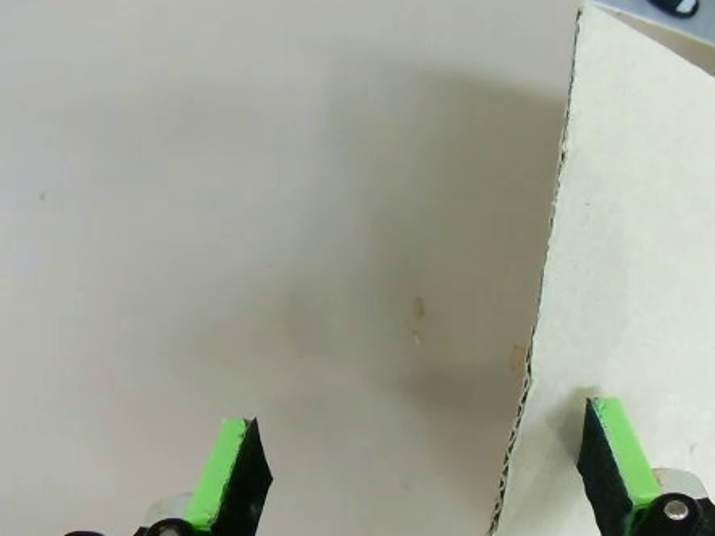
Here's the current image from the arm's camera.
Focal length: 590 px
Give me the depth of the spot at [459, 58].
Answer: 0.268 meters
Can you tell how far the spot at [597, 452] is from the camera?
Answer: 0.130 meters
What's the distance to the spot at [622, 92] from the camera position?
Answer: 0.143 meters
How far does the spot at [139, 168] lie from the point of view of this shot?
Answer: 0.262 meters
